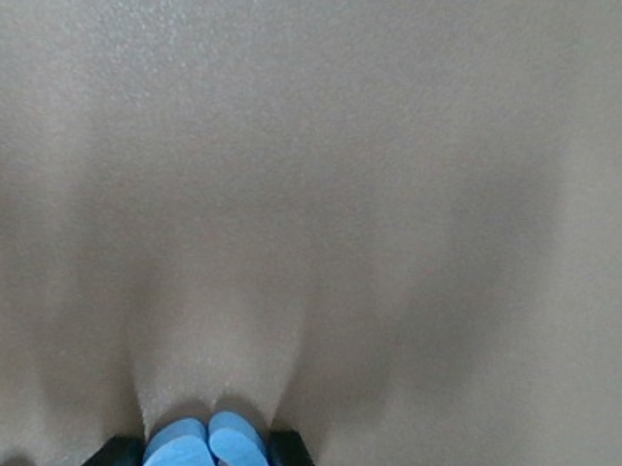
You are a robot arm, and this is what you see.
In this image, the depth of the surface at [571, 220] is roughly 15 centimeters.
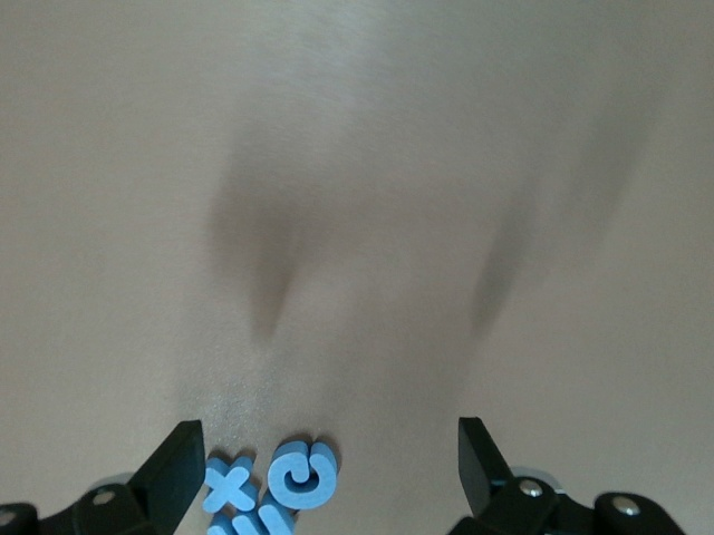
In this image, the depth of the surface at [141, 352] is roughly 19 centimeters.
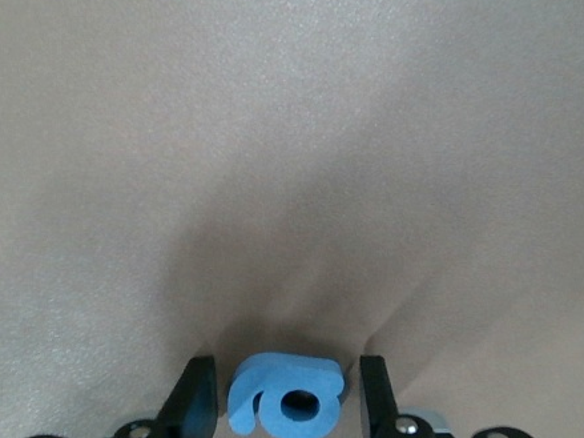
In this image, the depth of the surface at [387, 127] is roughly 15 centimeters.
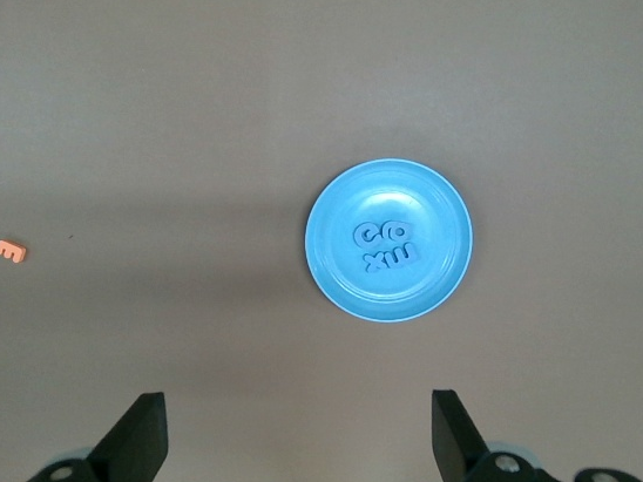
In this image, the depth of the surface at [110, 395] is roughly 61 centimeters.
